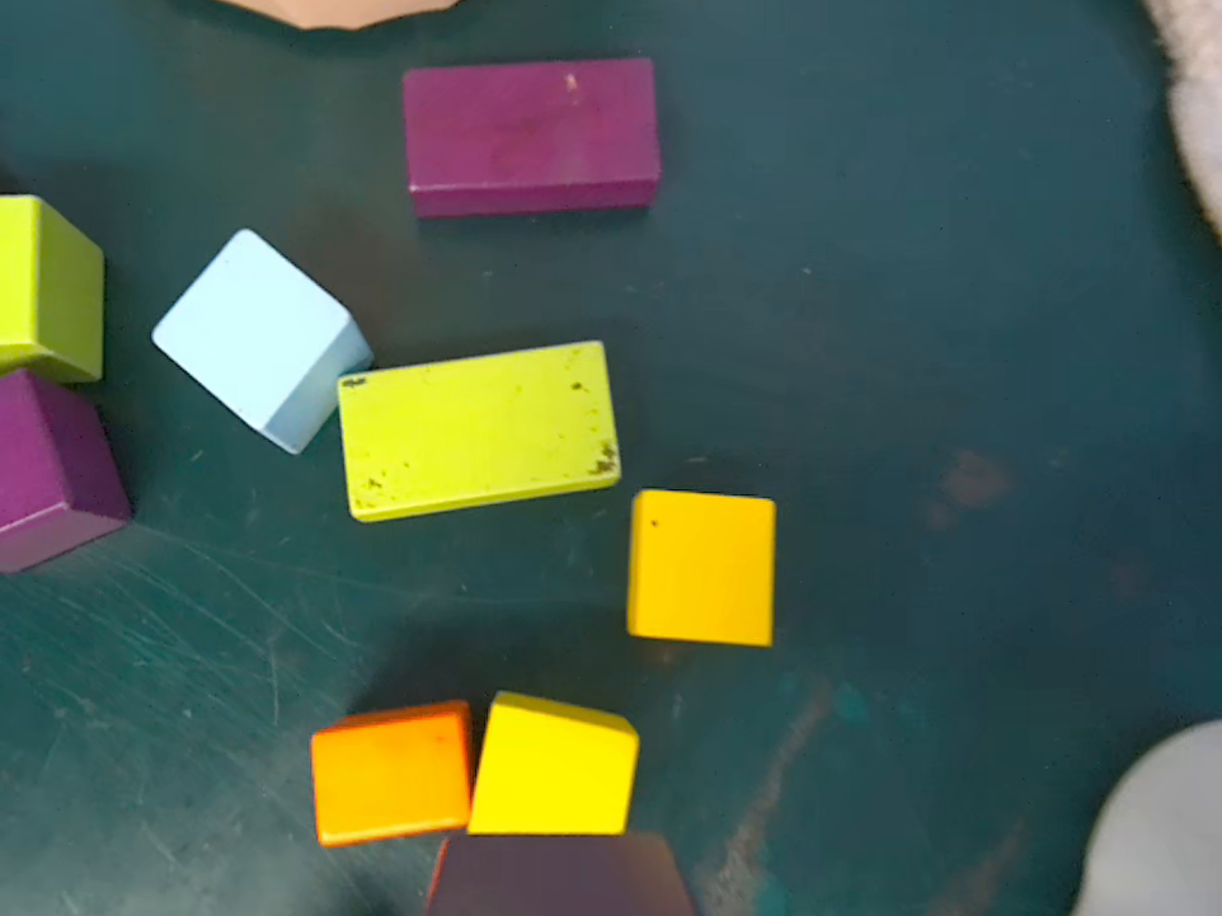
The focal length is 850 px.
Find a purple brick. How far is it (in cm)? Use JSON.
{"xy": [520, 134], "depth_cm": 19.8}
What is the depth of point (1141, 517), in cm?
20.7
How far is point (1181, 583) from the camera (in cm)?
20.6
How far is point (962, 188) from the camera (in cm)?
21.7
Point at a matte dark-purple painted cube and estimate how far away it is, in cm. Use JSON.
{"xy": [3, 456], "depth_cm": 17.1}
